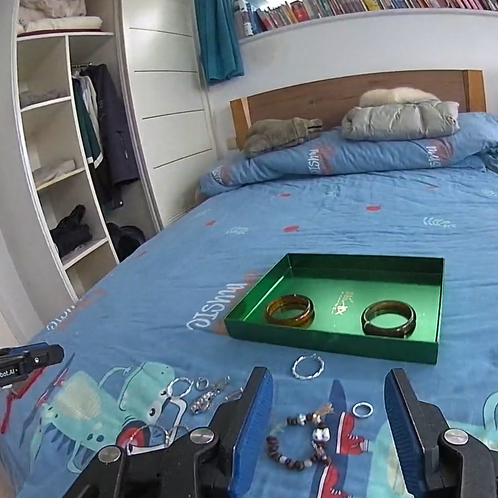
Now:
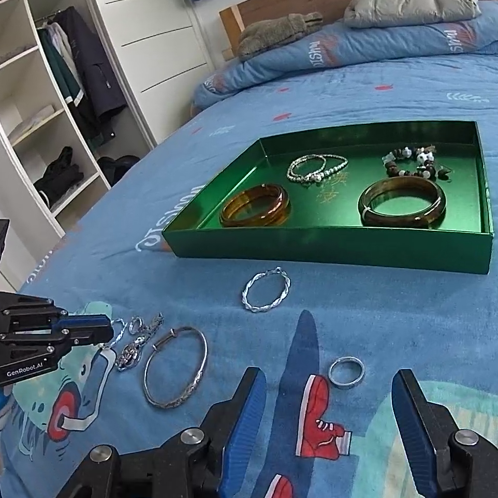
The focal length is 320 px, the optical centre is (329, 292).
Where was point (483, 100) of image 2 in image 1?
[451, 225]
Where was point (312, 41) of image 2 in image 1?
[312, 148]
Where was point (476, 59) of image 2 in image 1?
[451, 174]
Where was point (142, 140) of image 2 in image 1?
[147, 214]
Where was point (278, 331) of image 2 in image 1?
[320, 390]
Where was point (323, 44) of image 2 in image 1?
[321, 153]
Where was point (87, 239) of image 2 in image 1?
[118, 306]
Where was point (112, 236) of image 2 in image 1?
[152, 310]
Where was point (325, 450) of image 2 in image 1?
[354, 449]
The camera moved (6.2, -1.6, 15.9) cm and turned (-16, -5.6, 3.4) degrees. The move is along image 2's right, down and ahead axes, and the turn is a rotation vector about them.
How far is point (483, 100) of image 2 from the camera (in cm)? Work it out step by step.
Same point in image 1: (451, 225)
Lens distortion: too large to triangulate
Depth ≈ 46.9 cm
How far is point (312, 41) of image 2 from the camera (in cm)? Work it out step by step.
Same point in image 1: (312, 148)
Lens distortion: too large to triangulate
Depth ≈ 100.4 cm
